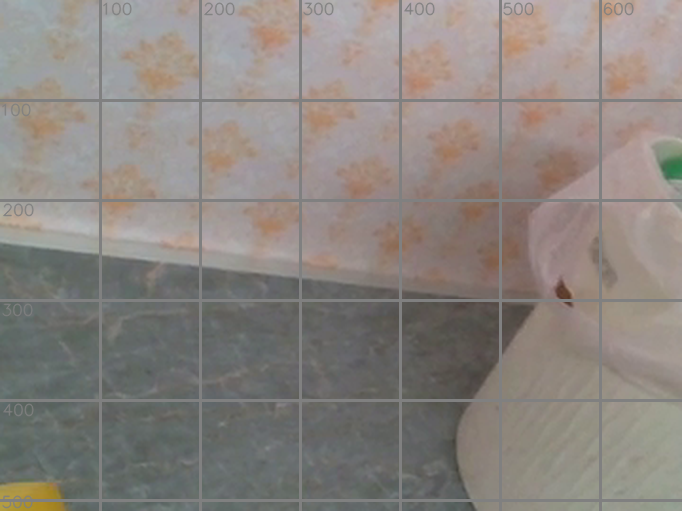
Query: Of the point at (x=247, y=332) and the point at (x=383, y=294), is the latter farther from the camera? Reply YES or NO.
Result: YES
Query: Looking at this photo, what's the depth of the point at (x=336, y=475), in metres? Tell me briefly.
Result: 0.569 meters from the camera.
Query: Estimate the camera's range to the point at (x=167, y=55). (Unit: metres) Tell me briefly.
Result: The point at (x=167, y=55) sits about 0.585 meters away.
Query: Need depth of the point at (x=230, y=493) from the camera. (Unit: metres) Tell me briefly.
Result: About 0.521 meters from the camera.
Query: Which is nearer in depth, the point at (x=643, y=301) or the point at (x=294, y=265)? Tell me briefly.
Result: The point at (x=643, y=301) is nearer the lens.
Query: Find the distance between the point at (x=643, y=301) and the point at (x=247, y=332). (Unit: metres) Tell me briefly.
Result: Straight line: 0.336 meters.
